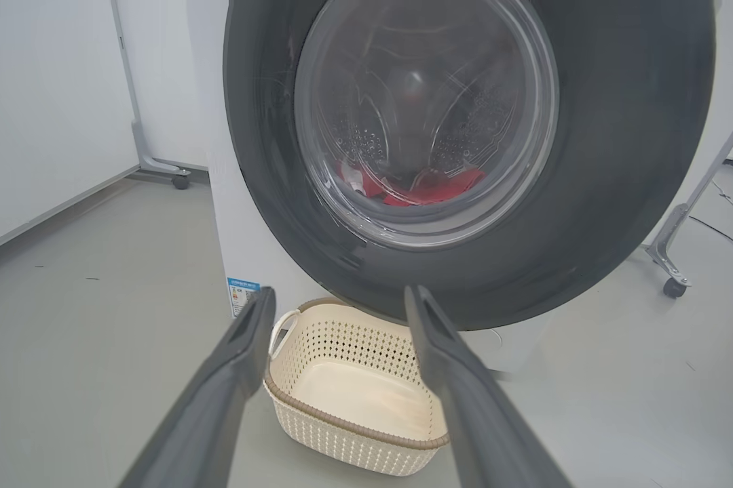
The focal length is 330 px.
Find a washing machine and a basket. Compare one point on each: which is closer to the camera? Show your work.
Washing machine: pixel (453, 137), depth ~ 41.1 cm
Basket: pixel (357, 407), depth ~ 49.9 cm
Depths: 41.1 < 49.9
Answer: washing machine
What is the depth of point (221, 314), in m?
0.621
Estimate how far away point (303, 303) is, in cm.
56.3
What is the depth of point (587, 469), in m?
0.499
